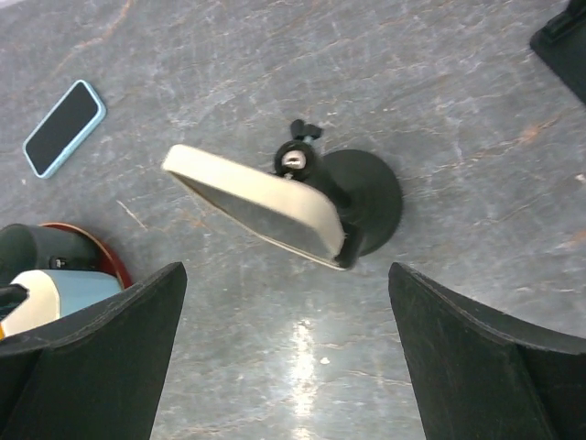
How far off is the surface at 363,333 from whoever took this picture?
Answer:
roughly 0.354 m
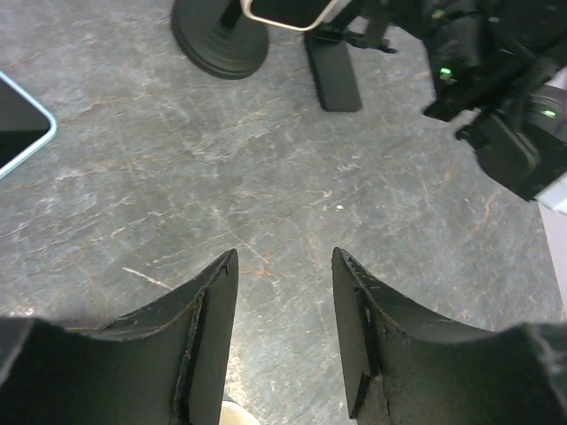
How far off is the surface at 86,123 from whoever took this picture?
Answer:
roughly 0.313 m
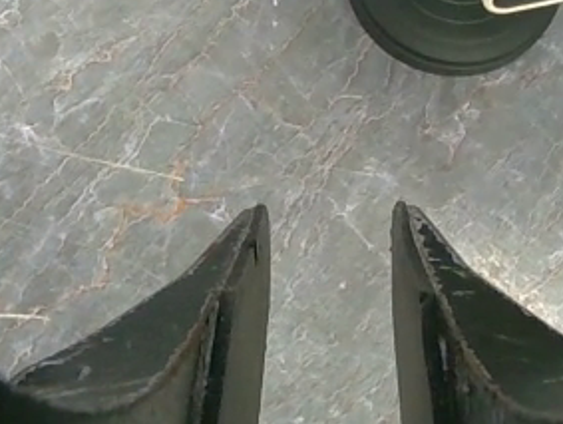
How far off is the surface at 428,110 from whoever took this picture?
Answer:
roughly 0.385 m
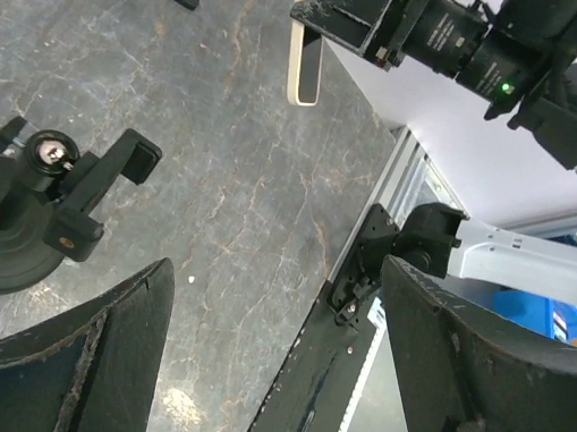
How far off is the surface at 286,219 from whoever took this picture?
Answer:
roughly 0.571 m
